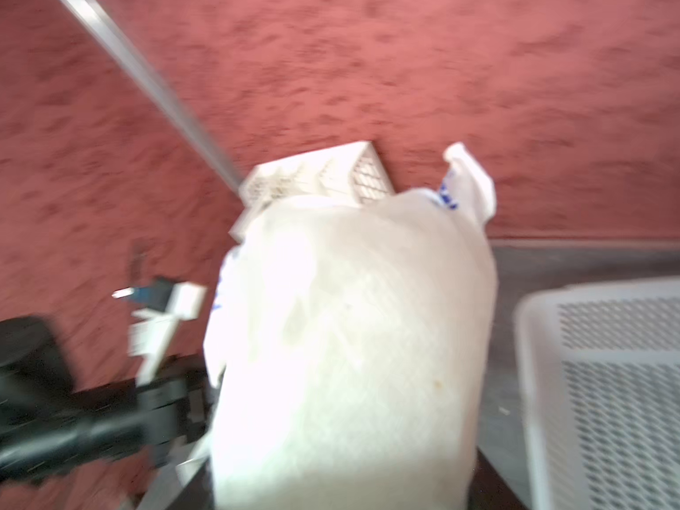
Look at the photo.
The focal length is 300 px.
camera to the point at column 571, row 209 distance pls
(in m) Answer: About 0.495 m
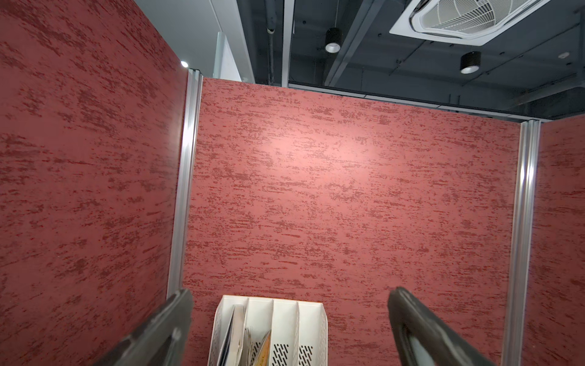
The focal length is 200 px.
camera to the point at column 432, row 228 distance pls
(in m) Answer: About 0.732 m
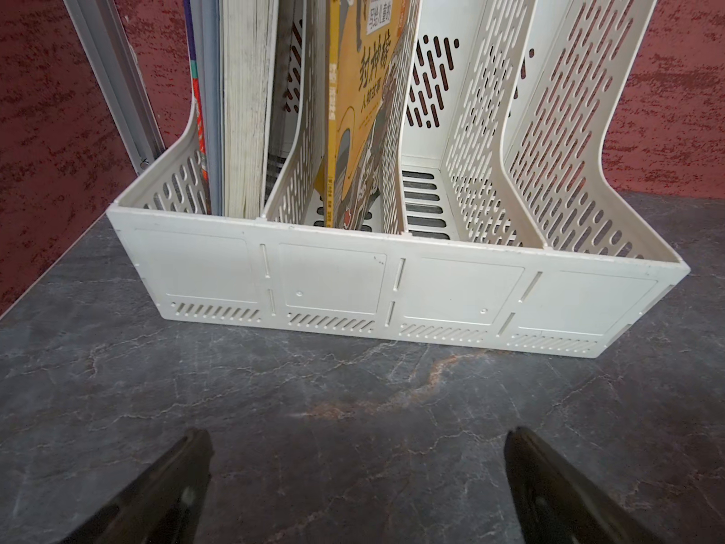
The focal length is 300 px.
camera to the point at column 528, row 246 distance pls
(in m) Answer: About 0.188 m
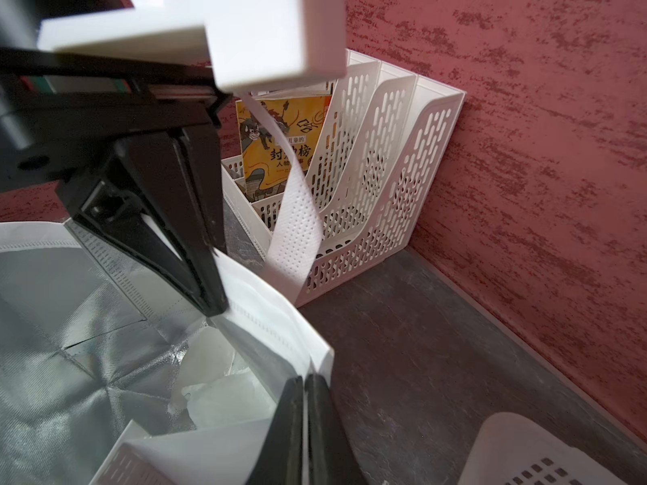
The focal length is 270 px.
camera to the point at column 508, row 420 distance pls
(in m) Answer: About 0.266 m
